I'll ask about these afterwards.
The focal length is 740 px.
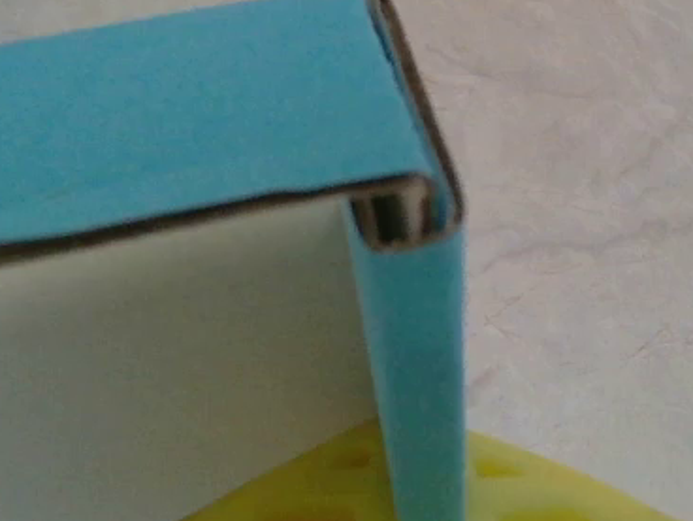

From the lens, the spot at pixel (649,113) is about 15.4 inches away.
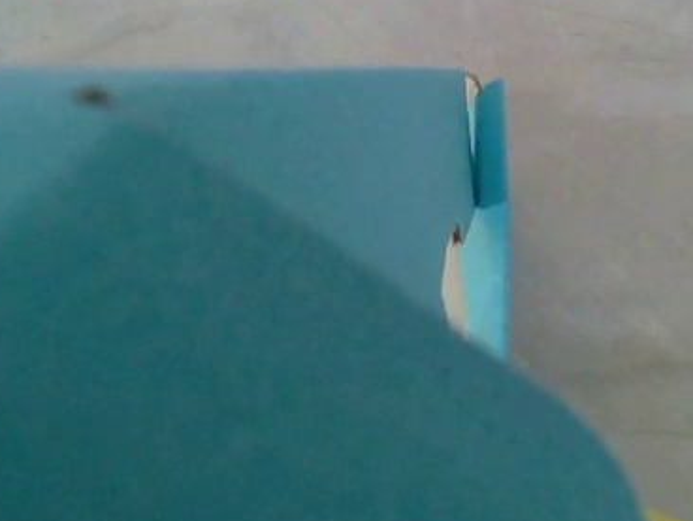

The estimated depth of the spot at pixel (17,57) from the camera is 8.7 inches.
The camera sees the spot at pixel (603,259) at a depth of 6.1 inches.
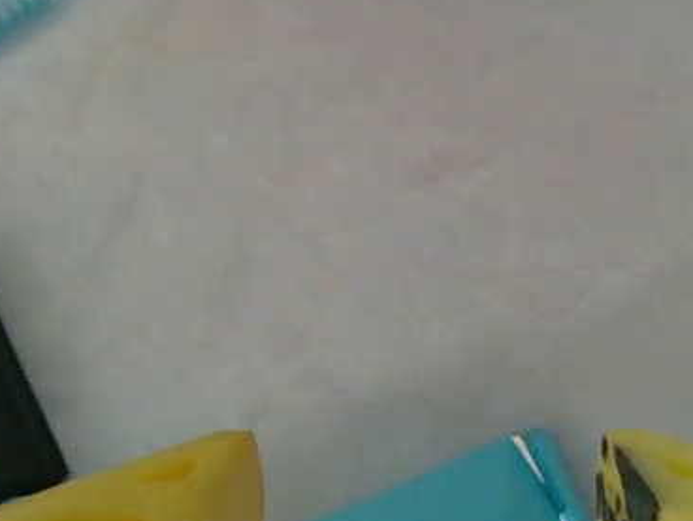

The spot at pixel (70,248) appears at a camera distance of 16.4 inches.
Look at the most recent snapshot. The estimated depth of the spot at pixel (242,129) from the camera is 14.3 inches.
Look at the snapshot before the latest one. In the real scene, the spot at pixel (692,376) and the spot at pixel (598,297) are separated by 0.9 inches, point to point.
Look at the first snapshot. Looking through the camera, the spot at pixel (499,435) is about 13.3 inches away.
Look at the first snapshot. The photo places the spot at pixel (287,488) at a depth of 3.1 inches.
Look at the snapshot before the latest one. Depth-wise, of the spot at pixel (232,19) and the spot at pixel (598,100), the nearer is the spot at pixel (598,100).
